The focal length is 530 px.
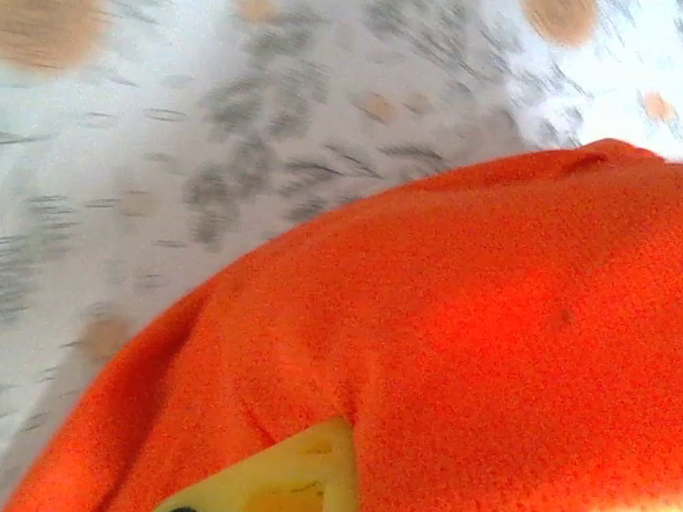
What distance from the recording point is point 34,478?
169mm

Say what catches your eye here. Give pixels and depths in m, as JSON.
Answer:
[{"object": "orange t-shirt", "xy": [526, 333], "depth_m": 0.071}]

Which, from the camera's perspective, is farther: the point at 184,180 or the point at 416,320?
the point at 184,180

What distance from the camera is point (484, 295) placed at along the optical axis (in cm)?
7.8

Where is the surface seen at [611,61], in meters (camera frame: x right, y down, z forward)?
(0.128, -0.092, 0.245)

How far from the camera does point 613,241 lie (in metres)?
0.077

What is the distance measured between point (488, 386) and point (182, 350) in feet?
0.450

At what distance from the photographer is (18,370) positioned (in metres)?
0.177

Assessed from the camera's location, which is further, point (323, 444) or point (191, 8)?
point (191, 8)

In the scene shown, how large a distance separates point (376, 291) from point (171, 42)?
0.155m

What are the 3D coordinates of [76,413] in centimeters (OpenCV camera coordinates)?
(-8.7, 5.2, 17.3)

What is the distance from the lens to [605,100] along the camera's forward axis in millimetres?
241

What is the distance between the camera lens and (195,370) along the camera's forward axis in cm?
17.4

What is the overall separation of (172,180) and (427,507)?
16.2cm

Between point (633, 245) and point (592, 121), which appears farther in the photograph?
point (592, 121)

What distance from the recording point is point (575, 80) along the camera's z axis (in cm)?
23.9

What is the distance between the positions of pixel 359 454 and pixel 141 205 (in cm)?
14.9

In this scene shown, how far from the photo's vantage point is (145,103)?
0.641 ft
